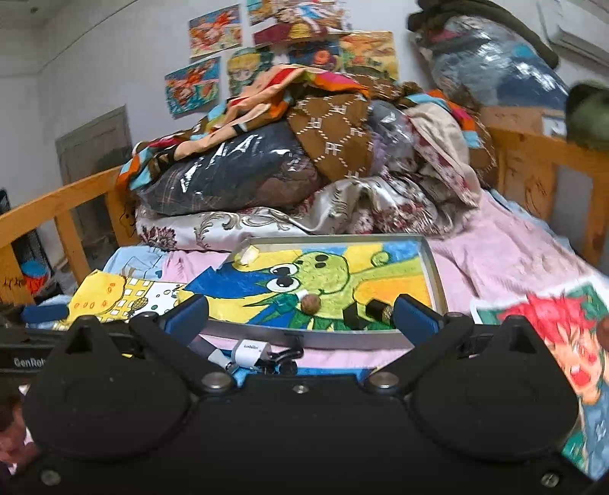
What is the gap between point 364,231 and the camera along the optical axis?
22.69 inches

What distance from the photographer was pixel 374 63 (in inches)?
47.94

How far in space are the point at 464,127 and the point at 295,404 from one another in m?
0.892

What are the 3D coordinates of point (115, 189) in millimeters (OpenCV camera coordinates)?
(-546, -140, 683)

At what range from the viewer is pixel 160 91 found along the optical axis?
1443 millimetres

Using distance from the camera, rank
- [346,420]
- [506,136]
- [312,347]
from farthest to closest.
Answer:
1. [506,136]
2. [312,347]
3. [346,420]

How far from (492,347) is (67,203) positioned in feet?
2.675

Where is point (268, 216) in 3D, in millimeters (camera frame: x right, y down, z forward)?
(-76, -48, 614)

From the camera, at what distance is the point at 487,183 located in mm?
726

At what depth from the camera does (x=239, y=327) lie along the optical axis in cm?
35.7

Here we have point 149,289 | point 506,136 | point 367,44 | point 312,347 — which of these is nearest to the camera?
point 312,347

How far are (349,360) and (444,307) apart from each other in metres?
0.159

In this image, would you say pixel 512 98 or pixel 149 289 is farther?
pixel 512 98

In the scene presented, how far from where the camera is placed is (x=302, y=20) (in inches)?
43.72

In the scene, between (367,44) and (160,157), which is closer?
(160,157)

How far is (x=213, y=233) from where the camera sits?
60.0 cm

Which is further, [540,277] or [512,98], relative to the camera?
[512,98]

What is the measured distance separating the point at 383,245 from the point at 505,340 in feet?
1.583

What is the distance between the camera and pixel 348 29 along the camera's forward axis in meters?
1.134

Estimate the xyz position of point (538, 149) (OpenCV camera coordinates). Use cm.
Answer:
(57.5, -21.8, 49.1)

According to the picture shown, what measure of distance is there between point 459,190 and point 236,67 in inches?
53.09

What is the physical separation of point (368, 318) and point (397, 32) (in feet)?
4.657

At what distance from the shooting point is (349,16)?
110.7 cm
